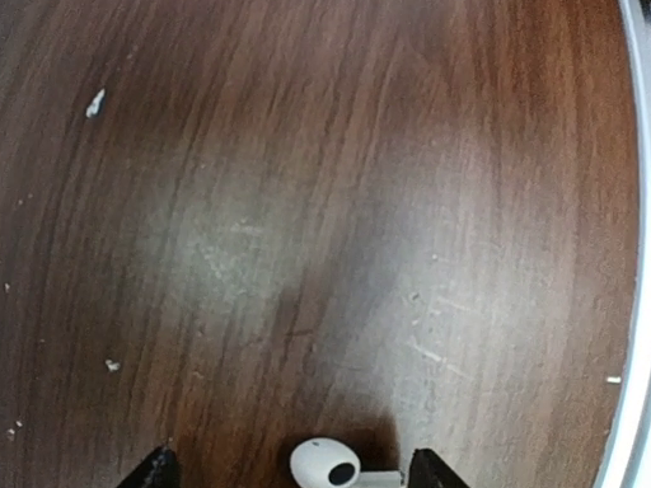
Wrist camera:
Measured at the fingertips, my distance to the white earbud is one centimetre.
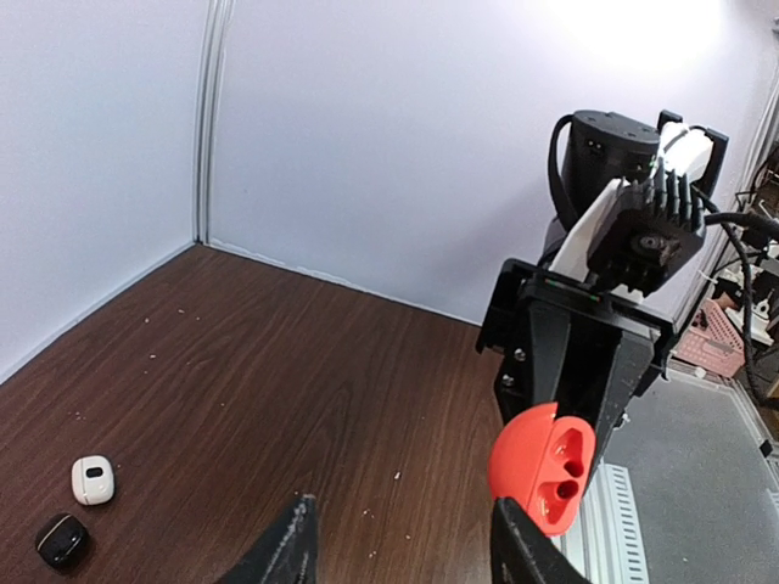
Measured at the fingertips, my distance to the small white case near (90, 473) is thirty-eight centimetres.
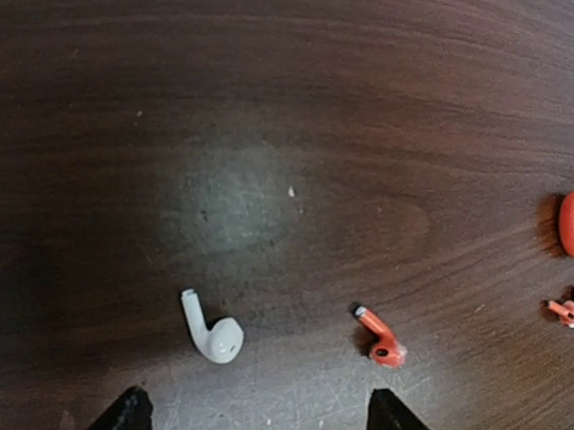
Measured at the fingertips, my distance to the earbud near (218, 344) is six centimetres.
